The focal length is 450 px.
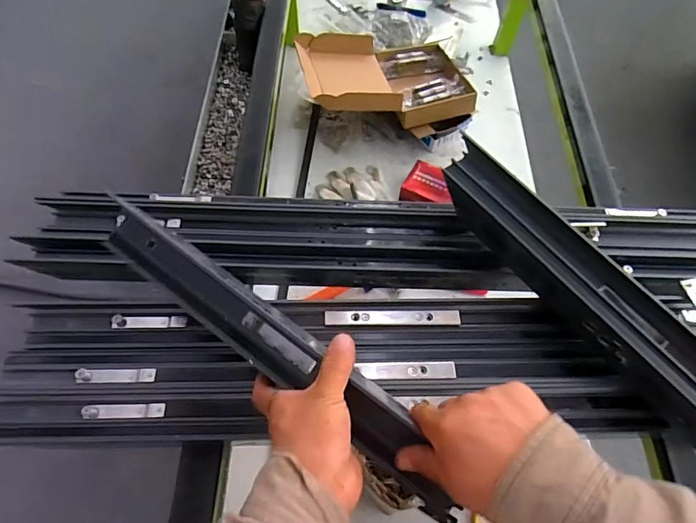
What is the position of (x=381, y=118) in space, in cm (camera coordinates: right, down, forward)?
(7.8, -33.4, 105.8)

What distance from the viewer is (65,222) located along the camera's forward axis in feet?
2.08

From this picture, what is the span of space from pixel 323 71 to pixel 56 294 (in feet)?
4.07

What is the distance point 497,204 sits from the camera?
53.9 centimetres

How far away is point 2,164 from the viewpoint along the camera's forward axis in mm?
2067

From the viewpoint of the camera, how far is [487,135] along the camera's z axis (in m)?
1.08

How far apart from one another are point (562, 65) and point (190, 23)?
7.006 ft

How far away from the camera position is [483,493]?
31.1 cm

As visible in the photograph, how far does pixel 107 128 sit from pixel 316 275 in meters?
2.19

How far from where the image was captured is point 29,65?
2100 millimetres

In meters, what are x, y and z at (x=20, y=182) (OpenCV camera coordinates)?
(-1.534, -0.371, 2.115)

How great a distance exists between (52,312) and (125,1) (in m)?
2.28

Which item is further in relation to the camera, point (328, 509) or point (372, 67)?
point (372, 67)

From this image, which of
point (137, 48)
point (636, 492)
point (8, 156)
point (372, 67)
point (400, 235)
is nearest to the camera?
point (636, 492)

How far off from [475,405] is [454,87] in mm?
835

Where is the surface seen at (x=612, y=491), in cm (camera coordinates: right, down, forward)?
(16.4, 14.2, 27.9)

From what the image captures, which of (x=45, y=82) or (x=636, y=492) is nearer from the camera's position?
(x=636, y=492)

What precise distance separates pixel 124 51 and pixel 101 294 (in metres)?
1.39

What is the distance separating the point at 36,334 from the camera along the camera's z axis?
0.52 meters

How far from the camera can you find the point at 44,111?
2157 mm

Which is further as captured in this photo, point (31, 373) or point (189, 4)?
point (189, 4)

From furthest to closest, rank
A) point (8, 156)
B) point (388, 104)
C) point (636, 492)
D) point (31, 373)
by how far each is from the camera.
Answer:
point (8, 156)
point (388, 104)
point (31, 373)
point (636, 492)

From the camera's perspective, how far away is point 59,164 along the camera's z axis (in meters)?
2.21
